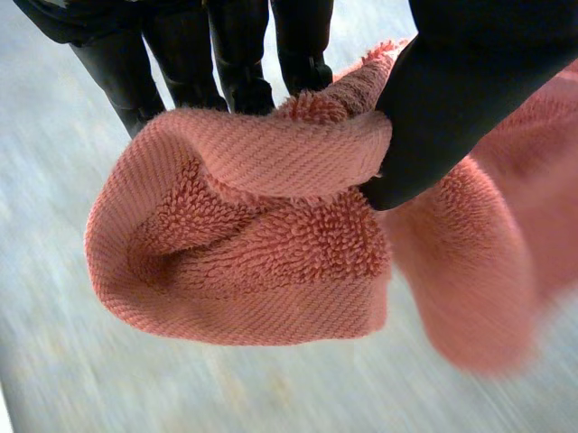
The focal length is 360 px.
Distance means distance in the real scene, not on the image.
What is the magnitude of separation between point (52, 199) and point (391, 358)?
593mm

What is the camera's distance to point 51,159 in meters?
0.608

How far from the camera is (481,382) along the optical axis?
482mm

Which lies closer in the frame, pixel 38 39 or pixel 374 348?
pixel 374 348

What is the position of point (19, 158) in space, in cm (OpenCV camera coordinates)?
(-47.1, -10.7, 61.2)

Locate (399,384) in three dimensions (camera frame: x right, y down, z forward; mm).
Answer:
(151, 228, 485)

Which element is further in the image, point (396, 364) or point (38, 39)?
point (38, 39)

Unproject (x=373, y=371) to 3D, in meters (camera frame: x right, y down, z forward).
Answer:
(0.117, 0.212, 0.492)

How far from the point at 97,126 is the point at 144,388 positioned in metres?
0.442

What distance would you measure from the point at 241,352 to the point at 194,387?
80 millimetres

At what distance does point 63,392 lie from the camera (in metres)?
0.507

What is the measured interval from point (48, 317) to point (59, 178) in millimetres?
230

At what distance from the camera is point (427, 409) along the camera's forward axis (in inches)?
18.67

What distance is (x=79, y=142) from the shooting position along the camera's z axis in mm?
614

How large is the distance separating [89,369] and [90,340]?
0.040m

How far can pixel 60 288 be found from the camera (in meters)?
0.549

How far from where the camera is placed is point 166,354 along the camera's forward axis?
0.514 metres

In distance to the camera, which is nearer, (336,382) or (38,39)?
(336,382)

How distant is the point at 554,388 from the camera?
1.565ft

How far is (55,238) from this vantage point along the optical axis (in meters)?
0.571

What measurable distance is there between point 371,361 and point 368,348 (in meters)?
0.017
